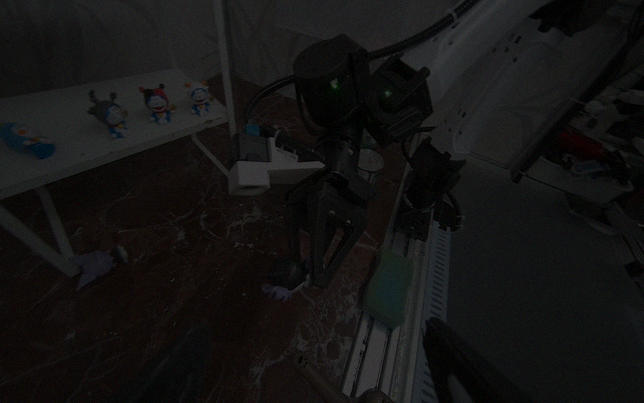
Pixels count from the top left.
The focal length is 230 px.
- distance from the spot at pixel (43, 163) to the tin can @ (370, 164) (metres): 0.512
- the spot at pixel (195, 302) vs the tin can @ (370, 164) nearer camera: spot at pixel (195, 302)
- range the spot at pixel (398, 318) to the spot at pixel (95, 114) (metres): 0.479
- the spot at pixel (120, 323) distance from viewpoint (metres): 0.318
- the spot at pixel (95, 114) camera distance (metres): 0.280
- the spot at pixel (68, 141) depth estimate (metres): 0.289
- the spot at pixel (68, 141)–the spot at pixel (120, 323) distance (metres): 0.236
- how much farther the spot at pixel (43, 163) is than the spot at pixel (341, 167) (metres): 0.046
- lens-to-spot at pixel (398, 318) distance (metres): 0.352
